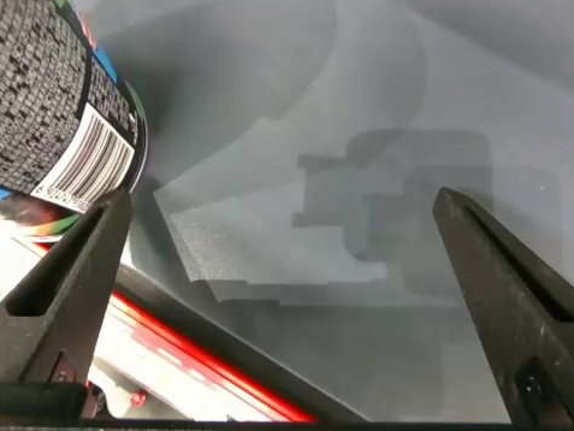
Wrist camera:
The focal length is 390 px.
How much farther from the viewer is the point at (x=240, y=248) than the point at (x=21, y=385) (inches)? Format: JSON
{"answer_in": 2.9}
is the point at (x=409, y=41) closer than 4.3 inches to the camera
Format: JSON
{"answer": false}
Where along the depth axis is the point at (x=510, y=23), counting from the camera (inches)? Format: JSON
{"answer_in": 6.3}
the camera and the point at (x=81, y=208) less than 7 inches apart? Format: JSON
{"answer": true}
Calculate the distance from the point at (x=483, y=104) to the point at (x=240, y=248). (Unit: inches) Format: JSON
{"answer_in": 4.1}
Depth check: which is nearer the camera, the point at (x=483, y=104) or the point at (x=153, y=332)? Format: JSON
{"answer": "point at (x=153, y=332)"}
